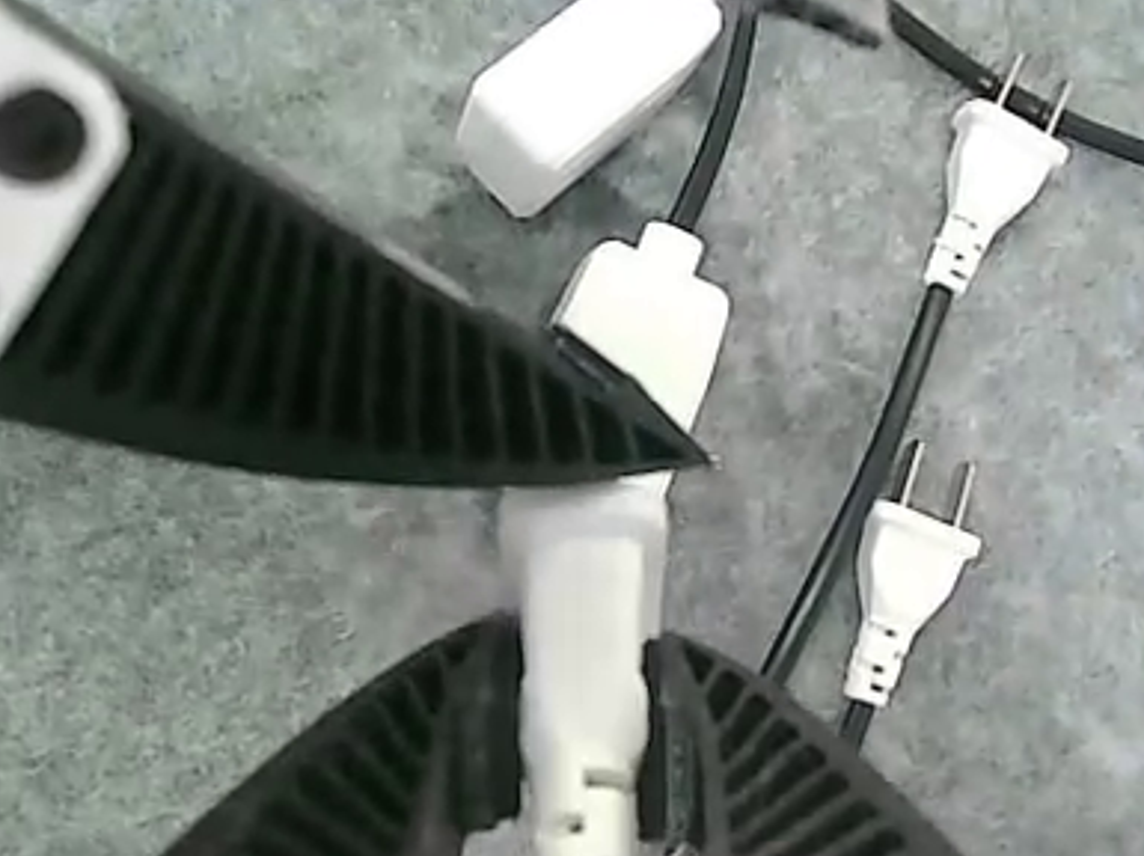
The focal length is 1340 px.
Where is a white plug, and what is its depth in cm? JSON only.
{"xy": [583, 572], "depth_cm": 11.1}
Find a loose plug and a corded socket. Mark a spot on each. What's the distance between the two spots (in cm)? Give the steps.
Loose plug: at (993, 167), depth ≈ 28.0 cm
Corded socket: at (649, 319), depth ≈ 23.9 cm
Gap in the image plane ≈ 8.0 cm
Depth gap = 28.0 - 23.9 = 4.1 cm
Total distance = √(gap in the image plane² + depth gap²) = √(8.0² + 4.1²) = 9.0 cm
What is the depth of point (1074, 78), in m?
0.297
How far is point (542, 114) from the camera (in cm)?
22.9
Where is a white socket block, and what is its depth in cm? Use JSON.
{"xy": [589, 84], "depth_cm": 23.3}
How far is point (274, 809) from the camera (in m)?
0.089
